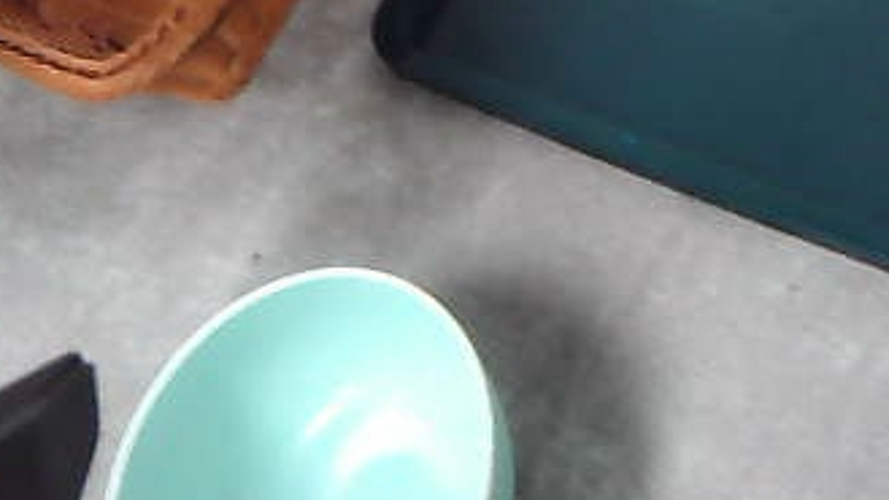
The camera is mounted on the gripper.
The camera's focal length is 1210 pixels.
I'm trying to aim at the bowl at x=309, y=490 — tell me the sideways and up/down shift.
A: right by 7.4 centimetres and up by 18.3 centimetres
B: left by 7.4 centimetres and down by 18.3 centimetres
C: right by 7.4 centimetres and down by 18.3 centimetres
D: left by 7.4 centimetres and up by 18.3 centimetres
B
Give me the side offset to the dark teal tray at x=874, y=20, measured from the fingertips.
A: right by 10.7 centimetres
B: left by 10.7 centimetres
A
Project the fingertip-to-bowl at x=309, y=490 vector onto the approach axis: how long is it?
A: 21.0 centimetres
B: 10.3 centimetres
C: 87.9 centimetres
D: 43.0 centimetres
A
how far ahead along the gripper direction is the dark teal tray
A: 12.3 centimetres
B: 27.3 centimetres
C: 18.3 centimetres
D: 40.6 centimetres
B
